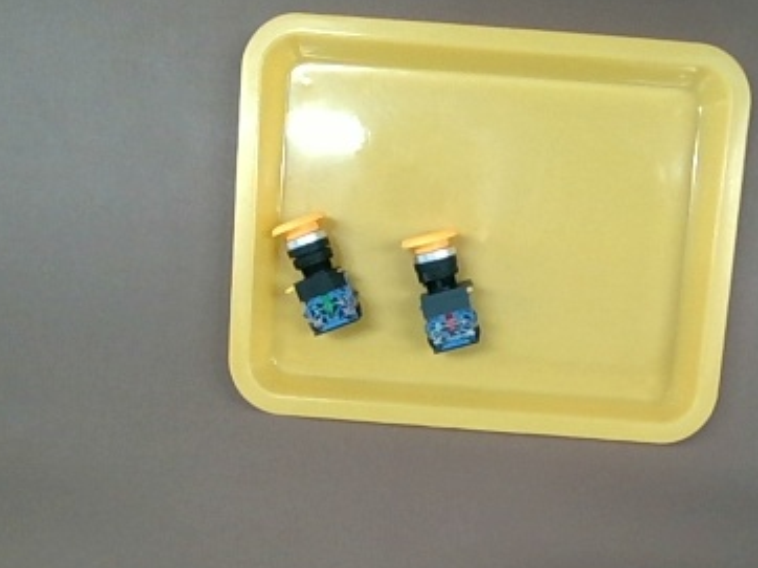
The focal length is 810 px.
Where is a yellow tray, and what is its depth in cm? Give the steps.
Position in the image: (576, 156)
Endpoints: (238, 210), (733, 246)
Size in pixels = √((733 - 238)² + (246 - 210)²) = 496 px
Physical size ≈ 33.3 cm
Depth = focal length × physical size / size in pixels = 810 × 33.3 / 496 = 54.4 cm
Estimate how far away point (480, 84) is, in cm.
55.6
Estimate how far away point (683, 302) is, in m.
0.569
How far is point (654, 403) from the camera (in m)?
0.577
